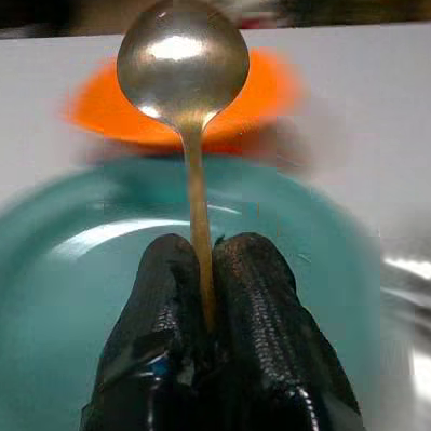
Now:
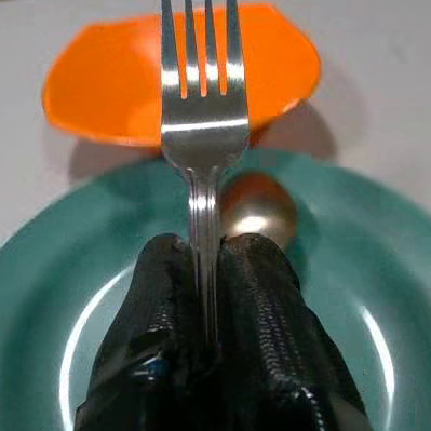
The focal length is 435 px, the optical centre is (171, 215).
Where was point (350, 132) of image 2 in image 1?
[319, 145]
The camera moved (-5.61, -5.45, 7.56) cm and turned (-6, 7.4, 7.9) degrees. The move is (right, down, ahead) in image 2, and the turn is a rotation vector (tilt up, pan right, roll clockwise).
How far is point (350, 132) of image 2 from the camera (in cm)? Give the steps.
Match in image 1: (319, 145)
Lens distortion: small
Without the rotation = (319, 145) rotated by (6, -7.4, -7.9) degrees = (248, 85)
Shift in x = 248 - 350 = -102 px
Pixels from centre = 248 - 171 = 77 px
Depth = (focal length * move right - pixels from centre * move ahead) / shift = (435 * (-5.61) - 77 * 7.56) / (-102) = (-2440.35 - 582.12) / (-102) = -3022.47 / (-102) = 29.6 cm
